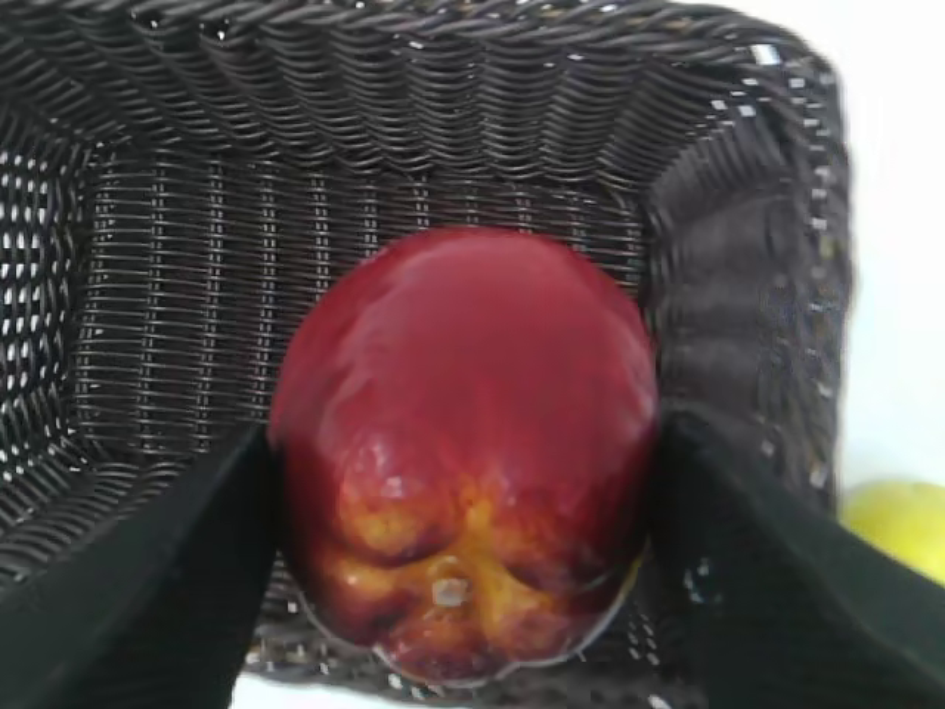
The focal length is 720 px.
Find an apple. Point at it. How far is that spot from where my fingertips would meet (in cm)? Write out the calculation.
Where the fingertips would meet: at (468, 479), depth ~ 12.1 cm
Apple: at (465, 445), depth ~ 9.4 cm
Forward = object depth - fingertip depth = 9.4 - 12.1 = -2.7 cm
Right of the fingertips ~ 0.0 cm
Down from the fingertips ~ -1.0 cm
Distance = sqrt(forward**2 + right**2 + down**2) = sqrt((-2.7)**2 + 0.0**2 + (-1.0)**2) = 2.9 cm
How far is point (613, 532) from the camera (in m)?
0.100
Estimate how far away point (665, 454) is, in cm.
11.5
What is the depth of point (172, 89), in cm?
24.8
